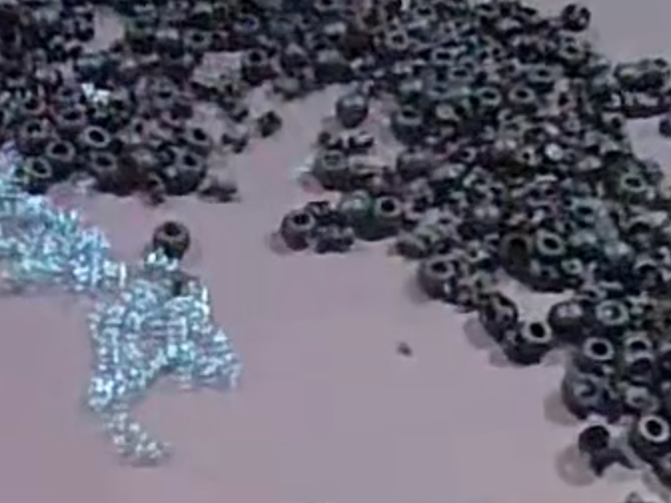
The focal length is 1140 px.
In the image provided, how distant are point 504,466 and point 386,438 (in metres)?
0.044

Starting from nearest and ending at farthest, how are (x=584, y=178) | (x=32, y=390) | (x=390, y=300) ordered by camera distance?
(x=32, y=390), (x=390, y=300), (x=584, y=178)

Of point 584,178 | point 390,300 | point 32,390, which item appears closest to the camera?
point 32,390

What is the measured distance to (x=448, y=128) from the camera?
526mm

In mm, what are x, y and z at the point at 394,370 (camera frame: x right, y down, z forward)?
(23, 46, 444)

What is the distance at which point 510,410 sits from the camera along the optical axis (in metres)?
0.440

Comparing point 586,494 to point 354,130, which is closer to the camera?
point 586,494

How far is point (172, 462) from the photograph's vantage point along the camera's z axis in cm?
40.1

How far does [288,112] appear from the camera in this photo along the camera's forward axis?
0.526m

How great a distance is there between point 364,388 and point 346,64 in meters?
0.180

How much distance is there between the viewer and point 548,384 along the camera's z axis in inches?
17.62

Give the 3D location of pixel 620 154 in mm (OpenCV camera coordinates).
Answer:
(130, -44, 533)

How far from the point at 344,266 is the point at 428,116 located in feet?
0.320

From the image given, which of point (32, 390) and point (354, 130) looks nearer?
point (32, 390)

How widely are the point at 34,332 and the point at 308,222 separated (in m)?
0.124

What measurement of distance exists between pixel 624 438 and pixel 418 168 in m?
0.147

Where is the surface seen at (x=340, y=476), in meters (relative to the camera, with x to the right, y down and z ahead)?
(0.002, 0.081, 0.411)

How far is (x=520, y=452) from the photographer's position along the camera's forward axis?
1.410 ft

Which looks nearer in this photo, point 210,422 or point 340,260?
point 210,422

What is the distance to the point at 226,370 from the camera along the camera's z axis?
0.429 meters

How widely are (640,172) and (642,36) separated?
0.112 metres

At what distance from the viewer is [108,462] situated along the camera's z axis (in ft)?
1.301

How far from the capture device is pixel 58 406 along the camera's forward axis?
0.408 m
